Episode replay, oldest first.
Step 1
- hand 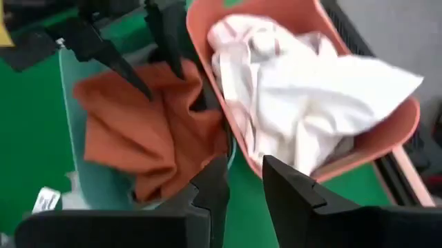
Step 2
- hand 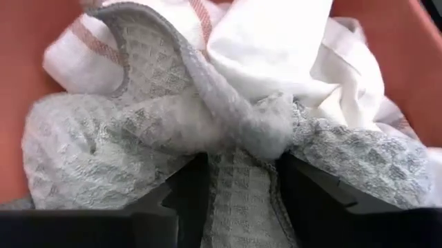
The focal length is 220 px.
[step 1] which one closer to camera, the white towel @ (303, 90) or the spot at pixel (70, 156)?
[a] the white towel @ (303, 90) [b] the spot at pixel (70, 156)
a
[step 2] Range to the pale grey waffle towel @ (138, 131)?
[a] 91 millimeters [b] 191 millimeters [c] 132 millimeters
a
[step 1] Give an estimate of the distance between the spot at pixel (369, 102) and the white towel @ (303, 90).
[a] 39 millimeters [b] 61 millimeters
b
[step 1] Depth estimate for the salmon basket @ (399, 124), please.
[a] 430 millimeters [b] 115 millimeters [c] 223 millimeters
c
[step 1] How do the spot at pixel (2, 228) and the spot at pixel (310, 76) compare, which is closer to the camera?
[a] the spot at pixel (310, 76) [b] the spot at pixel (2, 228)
a
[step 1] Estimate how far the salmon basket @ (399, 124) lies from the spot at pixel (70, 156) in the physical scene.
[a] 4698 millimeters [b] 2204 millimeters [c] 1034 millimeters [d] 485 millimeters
d
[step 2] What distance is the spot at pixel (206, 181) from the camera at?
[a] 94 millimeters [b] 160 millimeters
a
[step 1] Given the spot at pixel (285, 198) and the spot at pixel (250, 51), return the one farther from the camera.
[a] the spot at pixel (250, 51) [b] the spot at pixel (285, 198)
a
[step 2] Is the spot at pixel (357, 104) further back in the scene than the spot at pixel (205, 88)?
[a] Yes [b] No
a
